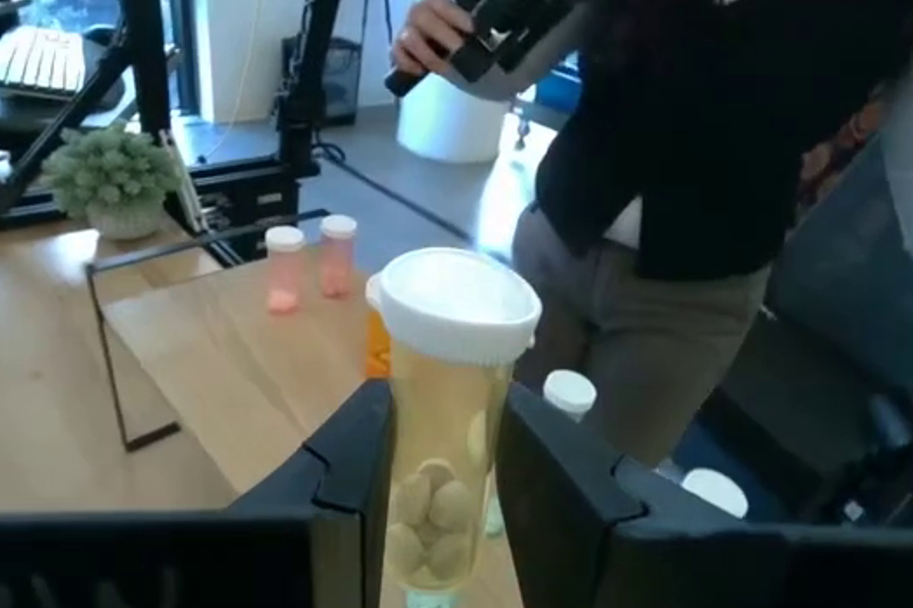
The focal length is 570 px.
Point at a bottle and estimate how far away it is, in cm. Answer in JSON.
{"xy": [337, 225], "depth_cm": 41.8}
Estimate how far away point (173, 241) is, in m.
0.77
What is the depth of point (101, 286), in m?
0.68
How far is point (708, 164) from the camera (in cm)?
50.3
